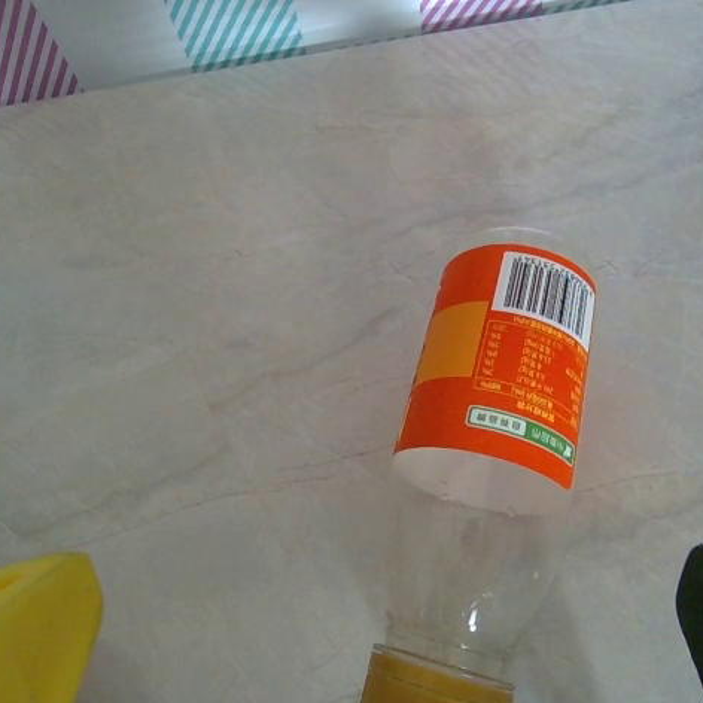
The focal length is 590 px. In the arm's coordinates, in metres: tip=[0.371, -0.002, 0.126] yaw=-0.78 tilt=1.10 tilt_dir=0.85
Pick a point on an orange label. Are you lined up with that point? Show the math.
Orange label: at (498, 390)
Spot straight below the gripper: (424, 659)
Offset right in the image ≈ 0.026 m
Offset up in the image ≈ 0.068 m
Image right, in the arm's axes = (cos(yaw), sin(yaw)) = (cos(-0.78), sin(-0.78)) = (0.711, -0.703)
Image up, in the arm's axes = (-sin(yaw), cos(yaw)) = (0.703, 0.711)
Move = offset right × image right + offset up × image up = 0.026 × (0.711, -0.703) + 0.068 × (0.703, 0.711) = (0.066, 0.030) m
Goal = tip + move = (0.371, -0.002) + (0.066, 0.030) = (0.437, 0.028) m
Distance to move = √(0.066² + 0.030²) = 0.072 m
Lined up (within 0.02 m)? 0.072 ≥ 0.02, so no
